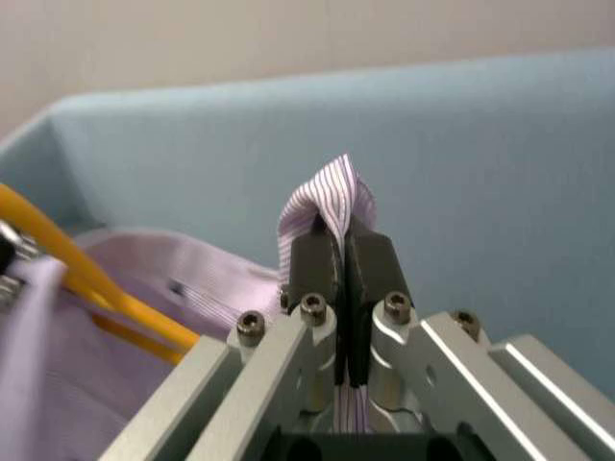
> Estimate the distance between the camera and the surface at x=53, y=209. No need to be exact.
~116 cm
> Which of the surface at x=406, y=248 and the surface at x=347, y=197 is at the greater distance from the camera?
The surface at x=406, y=248
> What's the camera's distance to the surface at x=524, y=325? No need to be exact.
~44 cm
